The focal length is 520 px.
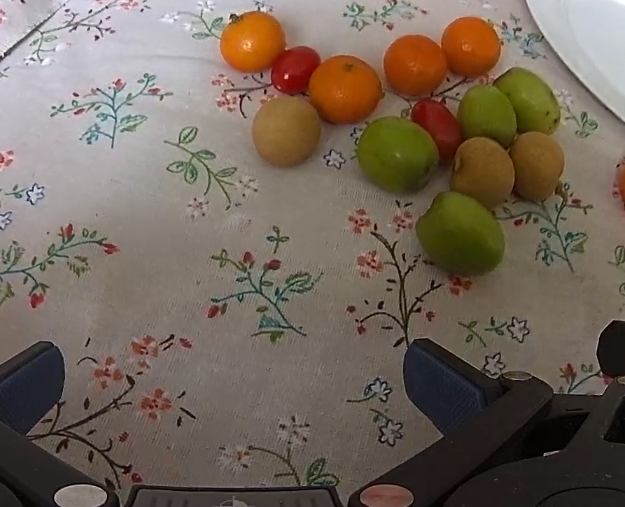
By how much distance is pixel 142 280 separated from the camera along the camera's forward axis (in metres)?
0.188

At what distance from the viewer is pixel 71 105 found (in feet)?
0.739

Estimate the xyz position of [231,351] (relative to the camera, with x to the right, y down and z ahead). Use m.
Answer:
(-0.028, 0.035, 0.180)

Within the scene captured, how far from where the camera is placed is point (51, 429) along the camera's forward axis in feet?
0.514

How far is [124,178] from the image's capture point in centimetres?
20.7

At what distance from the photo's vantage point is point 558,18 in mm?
285

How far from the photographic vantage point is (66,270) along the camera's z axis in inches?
7.29

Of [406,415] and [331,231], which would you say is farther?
[331,231]

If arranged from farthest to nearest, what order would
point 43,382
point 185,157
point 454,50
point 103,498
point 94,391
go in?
1. point 454,50
2. point 185,157
3. point 94,391
4. point 43,382
5. point 103,498

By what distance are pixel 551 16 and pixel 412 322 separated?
0.224 meters

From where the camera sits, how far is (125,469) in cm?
15.5

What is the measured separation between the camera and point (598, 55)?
280mm

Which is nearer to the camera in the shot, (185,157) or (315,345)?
(315,345)

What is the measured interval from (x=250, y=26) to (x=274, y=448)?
180mm

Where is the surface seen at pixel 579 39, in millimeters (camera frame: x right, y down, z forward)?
(176, -131, 283)

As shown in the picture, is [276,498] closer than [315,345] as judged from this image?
Yes

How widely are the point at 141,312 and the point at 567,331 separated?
168mm

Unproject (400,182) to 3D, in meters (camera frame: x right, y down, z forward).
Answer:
(0.035, -0.027, 0.203)

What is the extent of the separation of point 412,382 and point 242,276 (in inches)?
3.13

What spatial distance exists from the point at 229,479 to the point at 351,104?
0.155 m

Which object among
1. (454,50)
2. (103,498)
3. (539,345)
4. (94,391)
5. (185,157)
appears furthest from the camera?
(454,50)

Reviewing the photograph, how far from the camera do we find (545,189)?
21.1cm

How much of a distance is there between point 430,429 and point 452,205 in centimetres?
8.0
